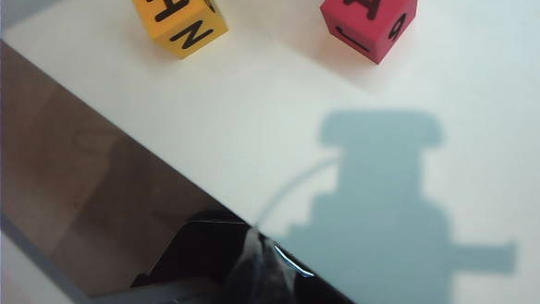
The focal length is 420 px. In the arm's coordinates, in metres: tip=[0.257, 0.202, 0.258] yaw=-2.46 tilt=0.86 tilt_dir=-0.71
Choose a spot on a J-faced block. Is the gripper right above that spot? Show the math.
J-faced block: at (370, 7)
Spot straight below the gripper: (354, 230)
Gap right in the picture: about 0.019 m
Gap up in the picture: about 0.150 m
Picture right, in the arm's axes = (cos(yaw), sin(yaw)) = (cos(-2.46), sin(-2.46)) = (-0.777, -0.630)
Picture up, in the arm's axes = (-sin(yaw), cos(yaw)) = (0.630, -0.777)
Move = gap right * picture right + gap up * picture up = 0.019 * (-0.777, -0.630) + 0.150 * (0.630, -0.777) = (0.080, -0.129) m
Target = tip + move = (0.257, 0.202) + (0.080, -0.129) = (0.337, 0.073) m
Length of the move = sqrt(0.080^2 + (-0.129)^2) = 0.152 m
Lined up (within 0.02 m)? 0.152 >= 0.02, so no
